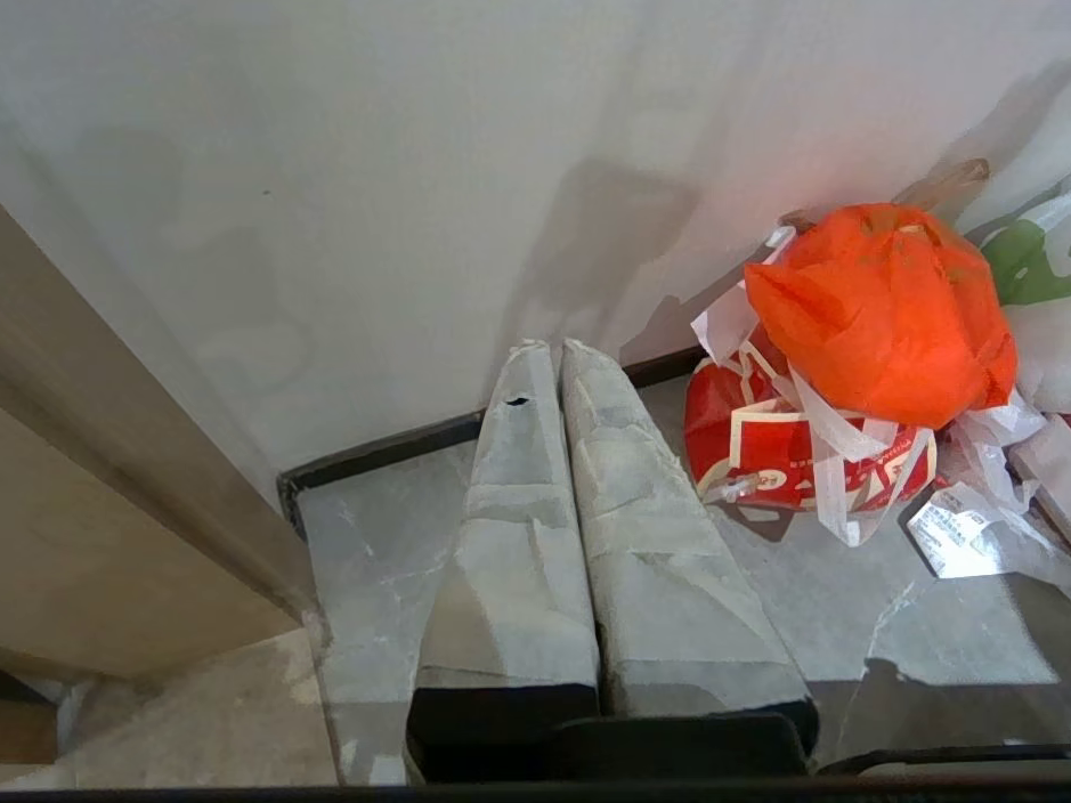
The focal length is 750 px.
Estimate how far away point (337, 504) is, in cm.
83.4
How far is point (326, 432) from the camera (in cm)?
77.5
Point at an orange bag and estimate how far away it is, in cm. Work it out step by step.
Position in the image: (877, 308)
Endpoints: (826, 218), (952, 418)
Size in pixels = sqrt((952 - 826)^2 + (418 - 218)^2) = 236 px
True size: about 19.4 cm
Depth = focal length * true size / size in pixels = 750 * 19.4 / 236 = 61.7 cm
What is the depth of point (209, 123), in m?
0.417
